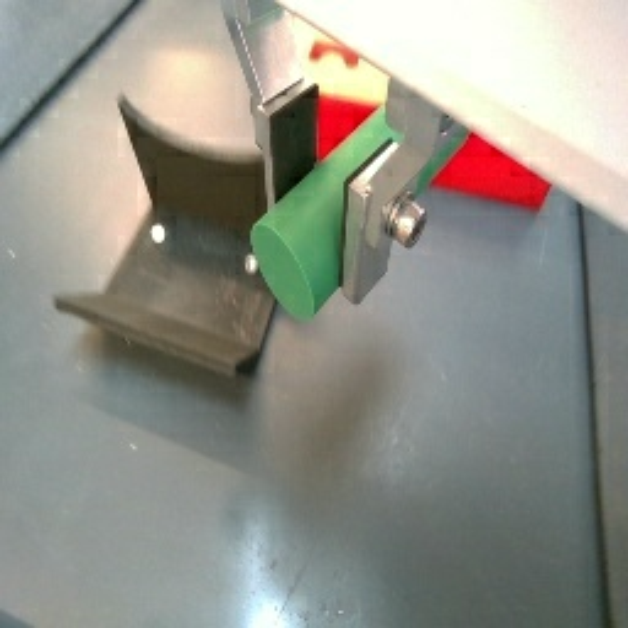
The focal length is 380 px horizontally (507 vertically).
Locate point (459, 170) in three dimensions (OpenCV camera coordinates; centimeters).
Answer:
(12.2, -8.6, 30.4)

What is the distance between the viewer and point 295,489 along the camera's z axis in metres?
0.217

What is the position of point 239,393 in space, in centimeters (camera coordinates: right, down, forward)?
(-4.3, 3.8, 24.2)

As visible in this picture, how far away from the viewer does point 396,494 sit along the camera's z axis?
0.705ft

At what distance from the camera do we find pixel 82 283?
11.07 inches

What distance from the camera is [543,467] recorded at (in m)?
0.220

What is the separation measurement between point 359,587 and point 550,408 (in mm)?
144

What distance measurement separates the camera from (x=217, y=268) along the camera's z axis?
276mm

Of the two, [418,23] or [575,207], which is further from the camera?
[575,207]

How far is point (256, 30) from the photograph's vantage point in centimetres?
11.7

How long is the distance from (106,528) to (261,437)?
92 millimetres

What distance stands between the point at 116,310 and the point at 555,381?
0.923 ft

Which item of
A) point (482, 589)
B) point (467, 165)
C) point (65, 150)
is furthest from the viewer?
point (65, 150)

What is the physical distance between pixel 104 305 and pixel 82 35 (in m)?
0.299

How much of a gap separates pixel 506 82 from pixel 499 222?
26.9 centimetres

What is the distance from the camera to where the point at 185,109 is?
371 mm

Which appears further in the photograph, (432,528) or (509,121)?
(432,528)

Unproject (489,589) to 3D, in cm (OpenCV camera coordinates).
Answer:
(9.3, 10.6, 19.4)

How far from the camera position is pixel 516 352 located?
0.252 m

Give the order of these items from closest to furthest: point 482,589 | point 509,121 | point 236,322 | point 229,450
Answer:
point 509,121
point 482,589
point 229,450
point 236,322

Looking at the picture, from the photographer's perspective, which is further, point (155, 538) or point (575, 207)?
point (575, 207)

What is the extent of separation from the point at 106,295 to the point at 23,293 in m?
0.069

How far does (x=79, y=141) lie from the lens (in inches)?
13.82
